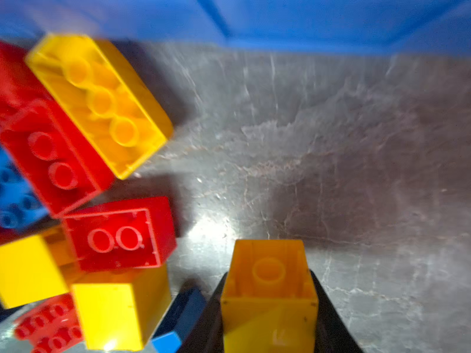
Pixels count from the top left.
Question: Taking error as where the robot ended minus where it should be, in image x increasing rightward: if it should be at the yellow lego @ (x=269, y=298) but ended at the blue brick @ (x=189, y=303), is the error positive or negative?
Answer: negative

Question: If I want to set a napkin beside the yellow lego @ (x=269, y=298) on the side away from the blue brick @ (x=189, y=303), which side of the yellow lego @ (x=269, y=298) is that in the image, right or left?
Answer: right

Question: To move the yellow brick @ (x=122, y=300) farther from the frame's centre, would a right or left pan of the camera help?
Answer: right

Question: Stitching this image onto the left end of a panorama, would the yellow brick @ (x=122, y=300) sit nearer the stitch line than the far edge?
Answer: no

